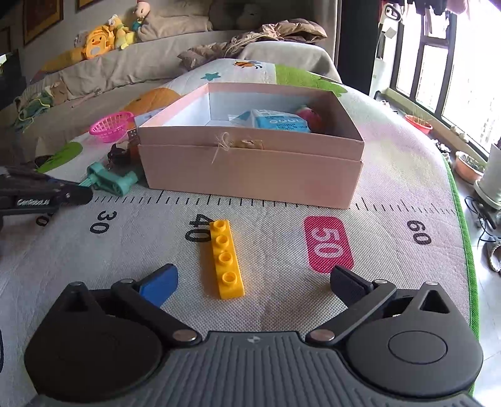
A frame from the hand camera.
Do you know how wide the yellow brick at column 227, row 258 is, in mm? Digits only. 16
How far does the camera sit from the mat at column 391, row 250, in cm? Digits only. 16.9
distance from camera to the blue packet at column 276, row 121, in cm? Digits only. 24.6
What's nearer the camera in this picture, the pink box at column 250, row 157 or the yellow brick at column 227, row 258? yellow brick
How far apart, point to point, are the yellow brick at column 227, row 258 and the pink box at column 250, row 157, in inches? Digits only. 3.3
